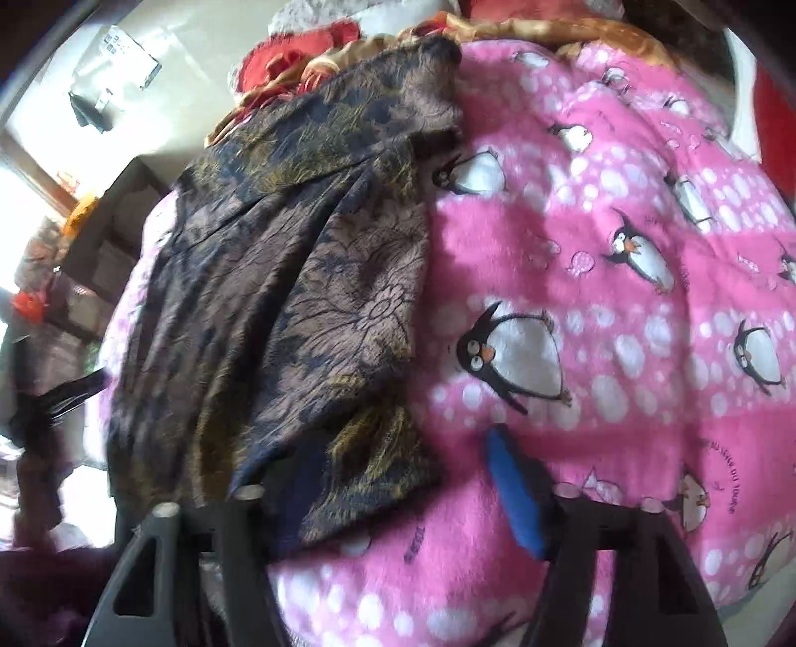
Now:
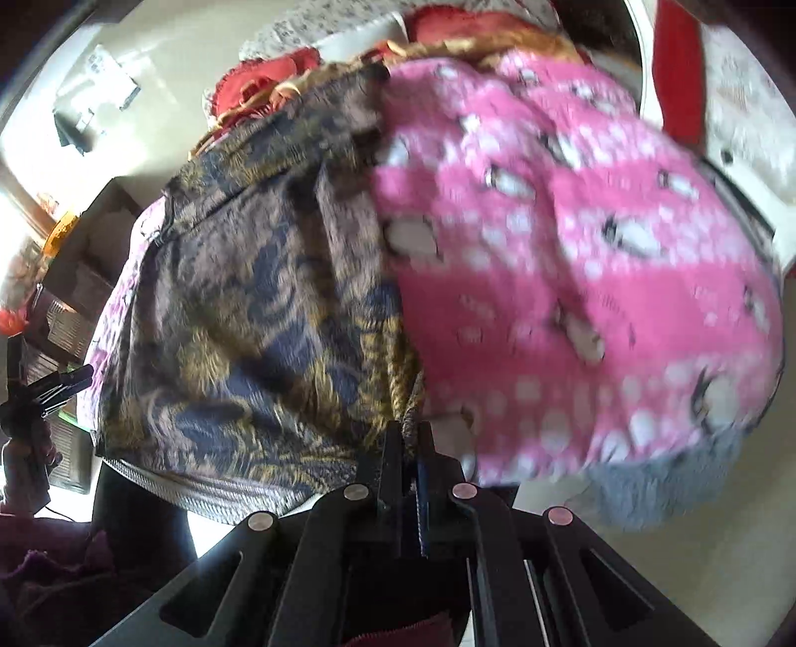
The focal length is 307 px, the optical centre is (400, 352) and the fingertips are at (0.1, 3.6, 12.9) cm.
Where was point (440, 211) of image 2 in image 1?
[561, 300]
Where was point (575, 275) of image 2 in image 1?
[701, 412]
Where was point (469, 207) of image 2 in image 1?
[599, 296]
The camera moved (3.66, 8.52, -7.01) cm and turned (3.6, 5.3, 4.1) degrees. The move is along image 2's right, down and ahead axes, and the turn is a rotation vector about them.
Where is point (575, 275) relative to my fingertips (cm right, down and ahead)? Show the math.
Match in image 1: (701, 412)
Lens distortion: too large to triangulate
Depth by eye ≈ 19.0 cm
Right of the camera ≈ 12.6 cm
Down from the camera ≈ -5.5 cm
Offset = (right, down, depth) − fingertips = (12.6, -5.5, 19.0) − (0.1, 3.6, 12.9) = (12.5, -9.1, 6.1) cm
Is that point where the fingertips would close? no
